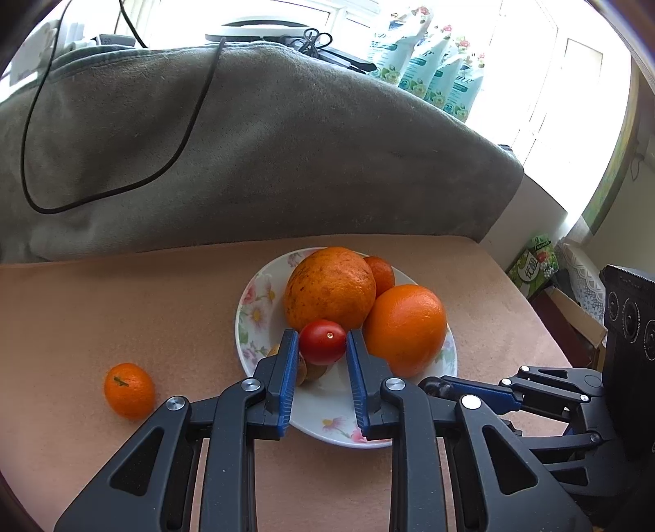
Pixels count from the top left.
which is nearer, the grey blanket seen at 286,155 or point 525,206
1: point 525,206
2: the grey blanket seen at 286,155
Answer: 2: the grey blanket seen at 286,155
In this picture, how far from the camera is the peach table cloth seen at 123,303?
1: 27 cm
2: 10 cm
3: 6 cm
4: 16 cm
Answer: 4: 16 cm
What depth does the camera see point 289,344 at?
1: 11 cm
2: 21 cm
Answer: 1: 11 cm
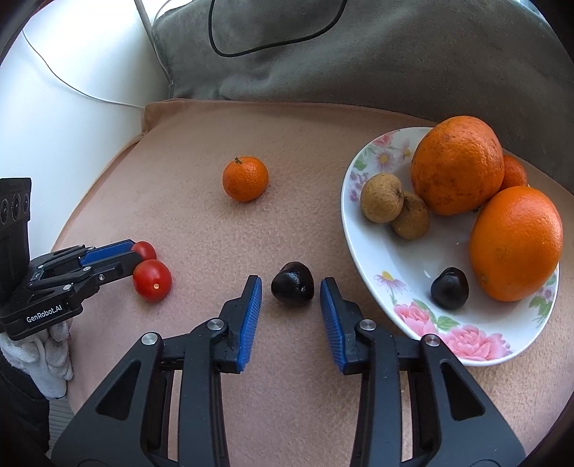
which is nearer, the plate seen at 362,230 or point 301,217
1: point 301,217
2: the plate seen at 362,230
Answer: 2: the plate seen at 362,230
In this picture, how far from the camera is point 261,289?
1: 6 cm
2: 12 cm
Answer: 2: 12 cm
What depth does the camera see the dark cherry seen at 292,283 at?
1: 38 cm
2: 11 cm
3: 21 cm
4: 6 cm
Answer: 2: 11 cm
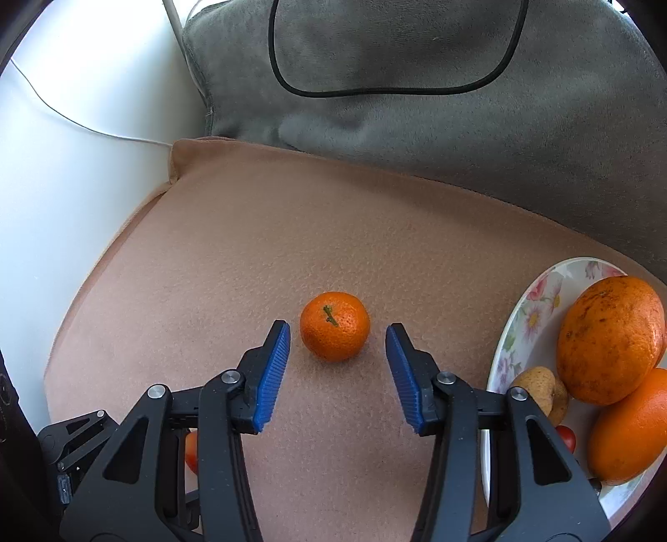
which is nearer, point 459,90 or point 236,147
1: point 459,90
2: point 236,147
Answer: 1: point 459,90
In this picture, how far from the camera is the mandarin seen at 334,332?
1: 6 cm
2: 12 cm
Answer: 2: 12 cm
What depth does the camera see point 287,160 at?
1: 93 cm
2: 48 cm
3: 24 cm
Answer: 3: 24 cm
